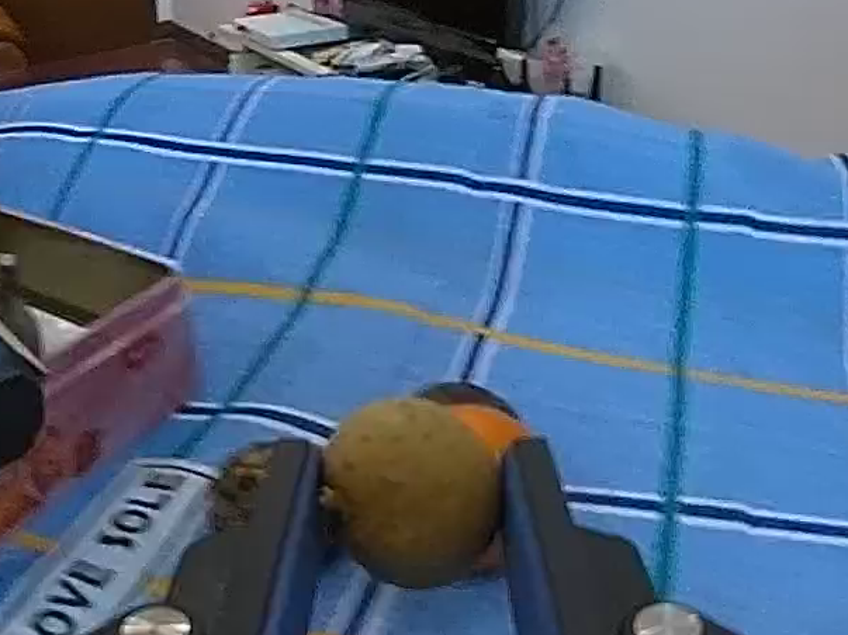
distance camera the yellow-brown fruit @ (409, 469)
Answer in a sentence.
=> The z-distance from the camera to the yellow-brown fruit @ (409, 469) is 11.2 cm.
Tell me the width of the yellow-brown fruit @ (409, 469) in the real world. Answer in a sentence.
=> To fit around the yellow-brown fruit @ (409, 469), the fingers should spread 2.2 cm.
